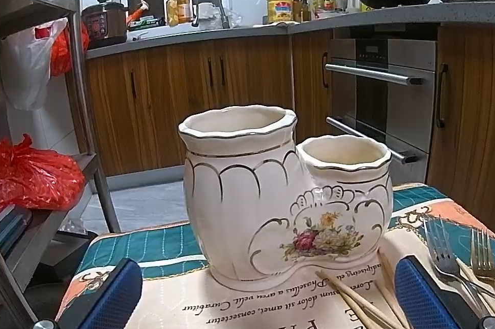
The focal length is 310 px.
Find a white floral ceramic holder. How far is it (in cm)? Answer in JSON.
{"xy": [273, 207], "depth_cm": 20.5}
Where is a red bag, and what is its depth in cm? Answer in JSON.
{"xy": [8, 173], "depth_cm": 40.4}
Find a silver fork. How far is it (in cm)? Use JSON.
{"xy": [443, 258], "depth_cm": 23.8}
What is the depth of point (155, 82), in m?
1.457
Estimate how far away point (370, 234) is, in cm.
23.6
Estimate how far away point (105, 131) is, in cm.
147.8
